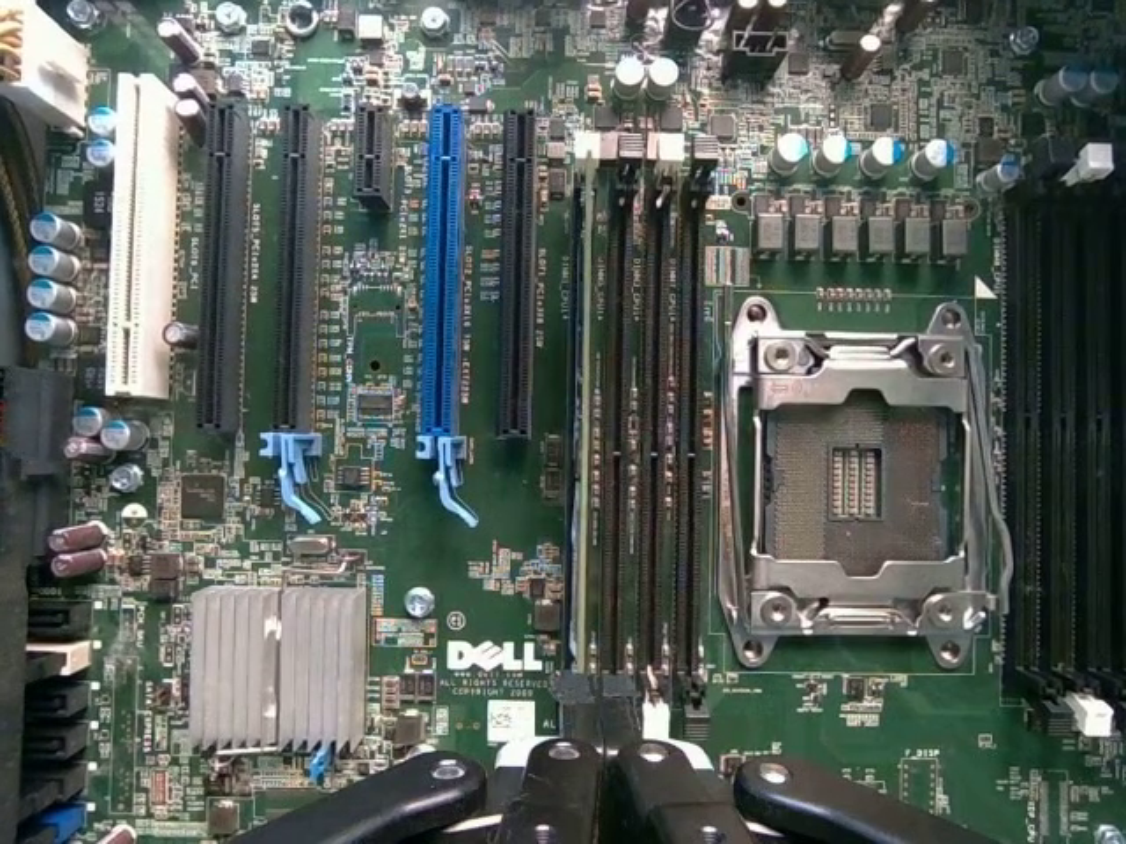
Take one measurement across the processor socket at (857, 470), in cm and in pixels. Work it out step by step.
True span ≈ 8.4 cm
Opposite edges: (857, 334), (857, 635)
Span in the image = 635 - 334 = 301 px
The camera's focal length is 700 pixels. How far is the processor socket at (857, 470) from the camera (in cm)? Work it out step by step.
Depth = focal length * true span / span in the image = 700 * 8.4 / 301 = 19.5 cm
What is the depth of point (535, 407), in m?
0.197
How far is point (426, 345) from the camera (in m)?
0.189
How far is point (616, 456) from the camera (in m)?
0.195
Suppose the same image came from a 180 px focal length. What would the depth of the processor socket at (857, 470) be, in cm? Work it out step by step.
Depth = focal length * true span / span in the image = 180 * 8.4 / 301 = 5.0 cm
